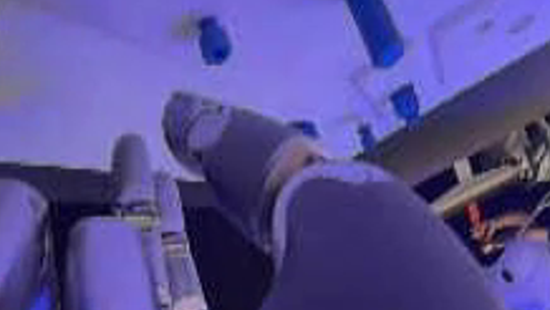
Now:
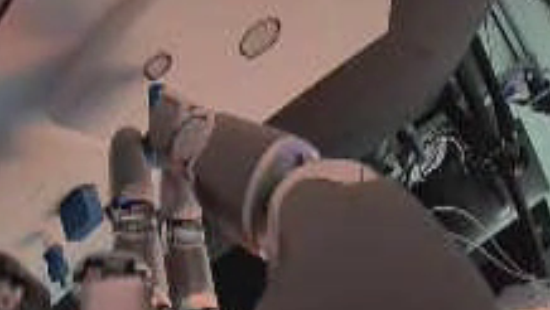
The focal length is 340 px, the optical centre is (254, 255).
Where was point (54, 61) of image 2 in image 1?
[454, 8]
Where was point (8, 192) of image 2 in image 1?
[384, 71]
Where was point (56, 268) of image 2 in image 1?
[368, 138]
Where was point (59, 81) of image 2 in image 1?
[448, 19]
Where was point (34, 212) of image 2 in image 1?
[378, 92]
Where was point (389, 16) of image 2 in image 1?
out of view
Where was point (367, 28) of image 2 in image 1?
out of view
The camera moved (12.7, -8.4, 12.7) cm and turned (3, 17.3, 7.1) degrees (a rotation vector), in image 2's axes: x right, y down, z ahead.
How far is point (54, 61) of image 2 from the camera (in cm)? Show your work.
Same point in image 1: (454, 8)
Lens distortion: too large to triangulate
Estimated depth ≈ 9.8 cm
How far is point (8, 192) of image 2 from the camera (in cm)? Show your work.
Same point in image 1: (384, 71)
Lens distortion: too large to triangulate
Estimated depth ≈ 13.5 cm
